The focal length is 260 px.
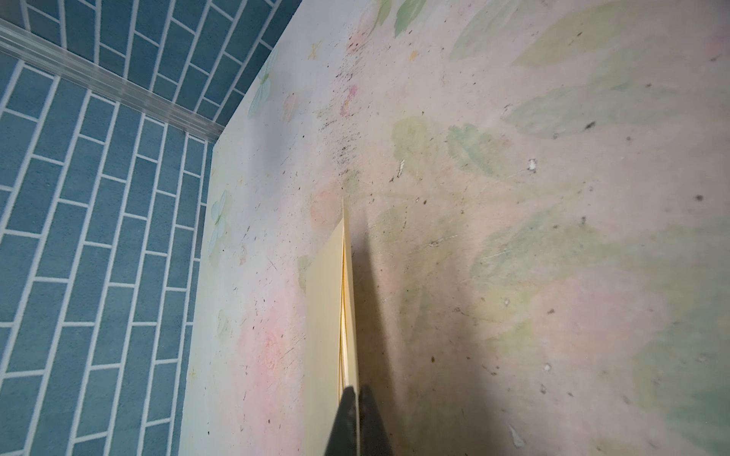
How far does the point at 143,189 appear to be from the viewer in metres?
0.515

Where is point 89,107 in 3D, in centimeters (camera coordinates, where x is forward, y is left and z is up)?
(48.8, 50.7, 25.5)

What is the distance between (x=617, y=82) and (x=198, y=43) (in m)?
0.608

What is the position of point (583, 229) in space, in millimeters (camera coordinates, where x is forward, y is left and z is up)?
(104, -94, 8)

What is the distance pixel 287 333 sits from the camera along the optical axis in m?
0.248

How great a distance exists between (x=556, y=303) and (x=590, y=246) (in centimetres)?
2.5

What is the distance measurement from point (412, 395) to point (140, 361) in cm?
51.7

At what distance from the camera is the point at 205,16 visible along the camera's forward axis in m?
0.430

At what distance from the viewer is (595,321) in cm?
9.7

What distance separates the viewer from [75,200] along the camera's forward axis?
0.439 metres

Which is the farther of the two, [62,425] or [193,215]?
[193,215]

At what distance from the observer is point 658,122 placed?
0.095 meters

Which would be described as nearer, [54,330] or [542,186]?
[542,186]

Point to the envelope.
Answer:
[326,315]

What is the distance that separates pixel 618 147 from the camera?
101mm

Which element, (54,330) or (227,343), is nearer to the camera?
(227,343)

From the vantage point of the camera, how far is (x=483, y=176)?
137mm

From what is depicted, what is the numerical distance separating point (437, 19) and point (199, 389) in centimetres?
51.1
